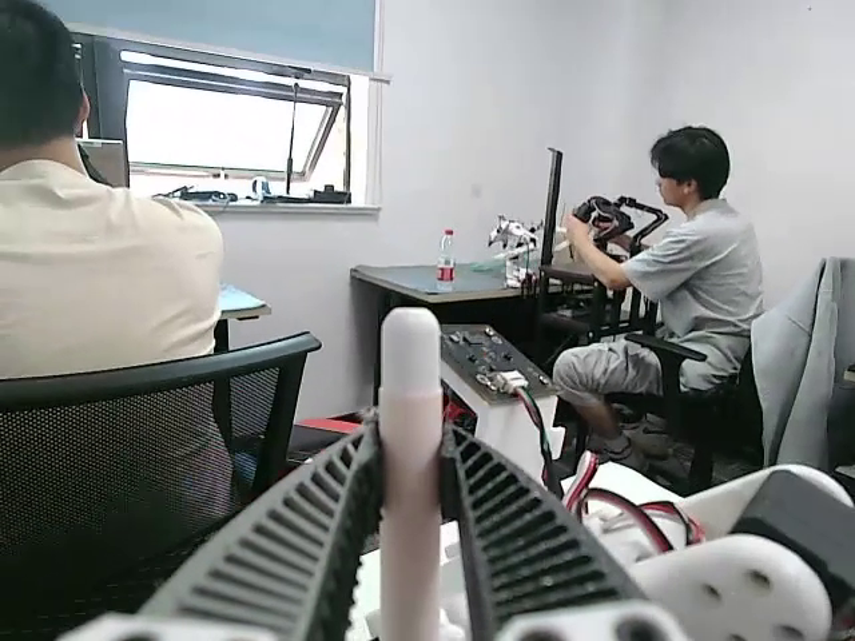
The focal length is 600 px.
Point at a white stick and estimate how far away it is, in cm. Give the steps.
Pixel: (410, 361)
Endpoints: (383, 474), (437, 473)
Size in the image = sqrt((437 - 383)**2 + (474 - 473)**2) = 54 px
True size ~ 1.1 cm
Distance from the camera = focal length * true size / size in the image = 600 * 1.1 / 54 = 12.2 cm
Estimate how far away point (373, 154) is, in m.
2.420
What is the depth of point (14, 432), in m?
0.550
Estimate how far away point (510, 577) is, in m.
0.086
